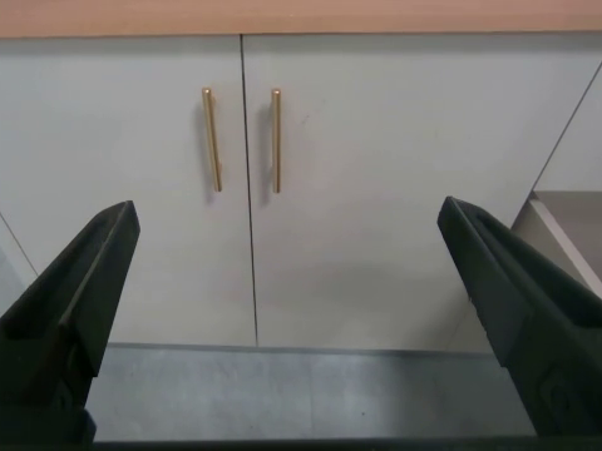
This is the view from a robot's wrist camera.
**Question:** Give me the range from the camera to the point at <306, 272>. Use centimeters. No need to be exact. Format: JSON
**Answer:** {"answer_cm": 71}

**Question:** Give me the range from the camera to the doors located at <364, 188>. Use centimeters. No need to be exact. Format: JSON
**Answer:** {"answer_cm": 59}

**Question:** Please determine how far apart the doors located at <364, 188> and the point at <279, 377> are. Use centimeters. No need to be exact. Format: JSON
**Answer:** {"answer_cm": 53}

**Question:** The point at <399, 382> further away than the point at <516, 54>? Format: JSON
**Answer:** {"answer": true}

